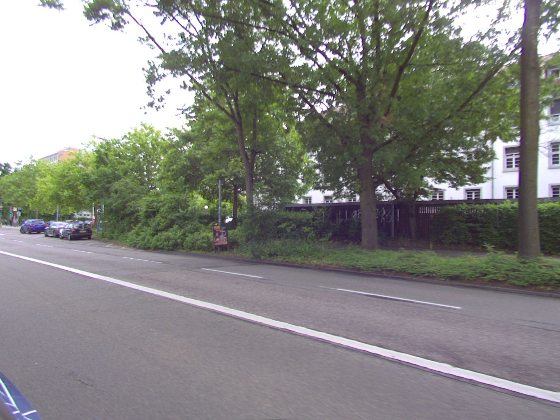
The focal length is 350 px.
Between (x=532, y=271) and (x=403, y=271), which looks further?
(x=403, y=271)

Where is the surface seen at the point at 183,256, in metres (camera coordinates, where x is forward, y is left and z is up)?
(16.64, 4.61, -2.16)

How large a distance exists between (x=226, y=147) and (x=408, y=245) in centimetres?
1110

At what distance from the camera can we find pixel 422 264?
33.3 ft

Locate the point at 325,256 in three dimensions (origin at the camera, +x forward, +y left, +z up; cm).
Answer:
(1286, -166, -167)

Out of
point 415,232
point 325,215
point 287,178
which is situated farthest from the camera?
point 287,178

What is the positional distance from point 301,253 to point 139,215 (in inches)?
574

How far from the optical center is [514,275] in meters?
8.44

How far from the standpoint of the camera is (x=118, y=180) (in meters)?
26.9

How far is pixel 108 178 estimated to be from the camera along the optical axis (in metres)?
26.8

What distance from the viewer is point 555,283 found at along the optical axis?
7.85 m

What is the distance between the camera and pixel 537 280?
8.03 m

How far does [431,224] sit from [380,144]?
9.34 metres

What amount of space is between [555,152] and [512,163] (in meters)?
2.78

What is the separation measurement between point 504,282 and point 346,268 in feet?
14.1

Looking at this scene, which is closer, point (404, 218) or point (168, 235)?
point (168, 235)

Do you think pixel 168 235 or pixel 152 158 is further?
pixel 152 158

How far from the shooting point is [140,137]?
3705 cm

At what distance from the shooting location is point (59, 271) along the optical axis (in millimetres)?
9801

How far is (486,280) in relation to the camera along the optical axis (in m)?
8.70

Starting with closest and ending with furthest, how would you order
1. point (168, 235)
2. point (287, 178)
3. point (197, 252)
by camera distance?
point (197, 252) → point (168, 235) → point (287, 178)

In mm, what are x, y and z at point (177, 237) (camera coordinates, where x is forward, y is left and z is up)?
(17839, 5266, -1372)

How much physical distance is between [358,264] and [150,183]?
30.2m
